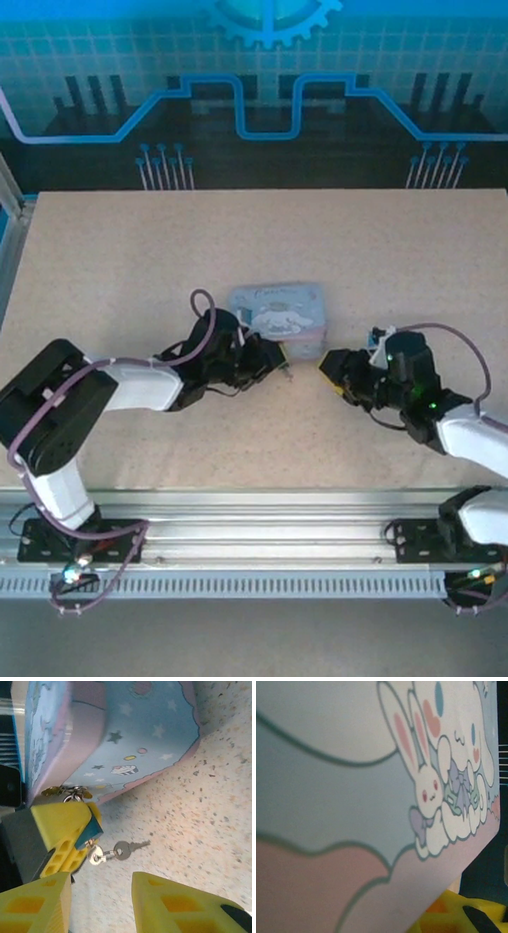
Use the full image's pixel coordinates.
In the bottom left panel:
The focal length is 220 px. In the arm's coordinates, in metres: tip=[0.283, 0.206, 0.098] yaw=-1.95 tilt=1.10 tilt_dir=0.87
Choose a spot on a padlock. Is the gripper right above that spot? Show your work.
Padlock: pixel (93, 828)
Spot straight below the gripper: (229, 843)
Gap right in the picture: about -0.059 m
Gap up in the picture: about 0.005 m
Picture right, in the arm's axes = (cos(yaw), sin(yaw)) = (cos(-1.95), sin(-1.95)) = (-0.370, -0.929)
Picture up, in the arm's axes = (-sin(yaw), cos(yaw)) = (0.929, -0.370)
Move = gap right * picture right + gap up * picture up = -0.059 * (-0.370, -0.929) + 0.005 * (0.929, -0.370) = (0.026, 0.053) m
Goal = tip + move = (0.283, 0.206) + (0.026, 0.053) = (0.309, 0.259) m
Distance to move = sqrt(0.026^2 + 0.053^2) = 0.059 m
Lined up (within 0.02 m)? 0.059 >= 0.02, so no
